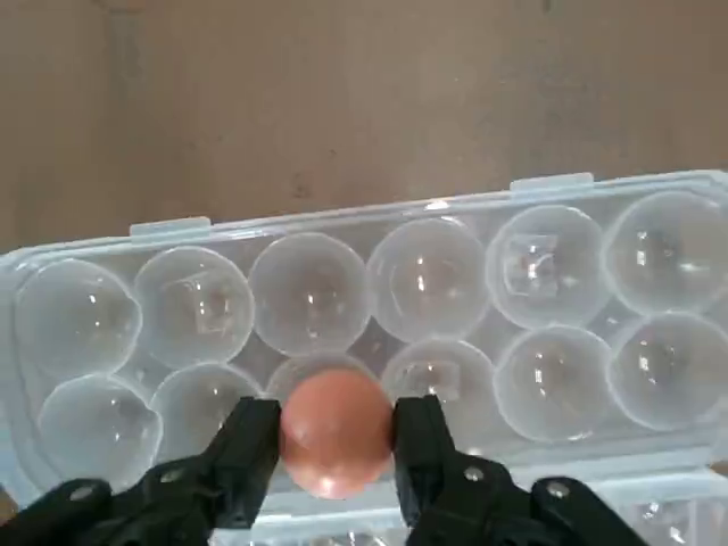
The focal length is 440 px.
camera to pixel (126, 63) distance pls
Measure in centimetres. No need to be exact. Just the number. 19
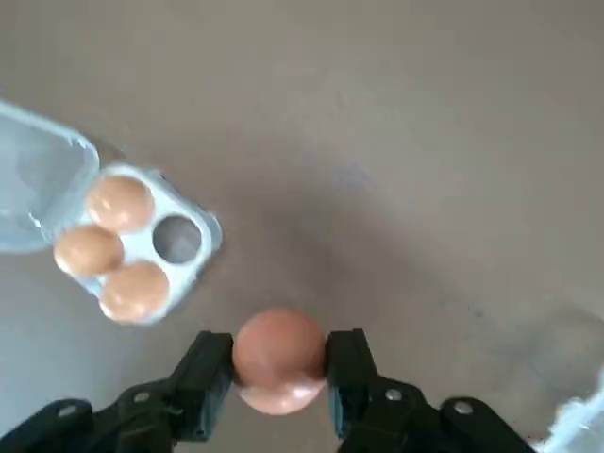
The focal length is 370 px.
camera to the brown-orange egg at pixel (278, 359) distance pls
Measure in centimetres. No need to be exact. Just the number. 12
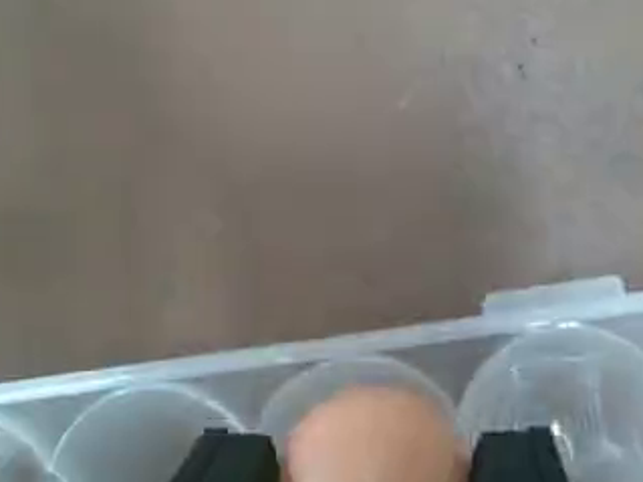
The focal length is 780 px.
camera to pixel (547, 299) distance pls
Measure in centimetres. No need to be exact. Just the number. 16
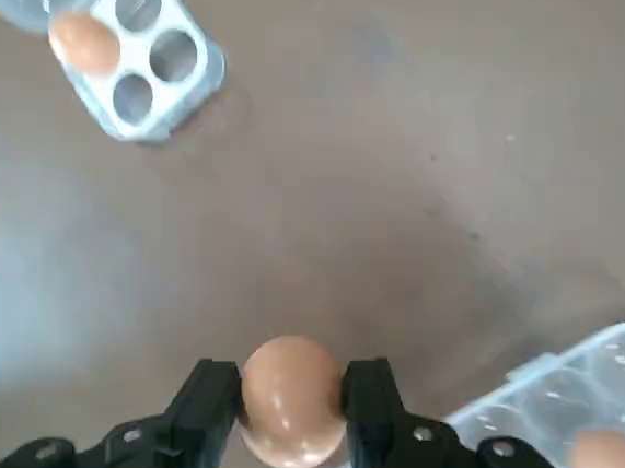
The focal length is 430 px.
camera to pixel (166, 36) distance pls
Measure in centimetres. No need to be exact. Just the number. 31
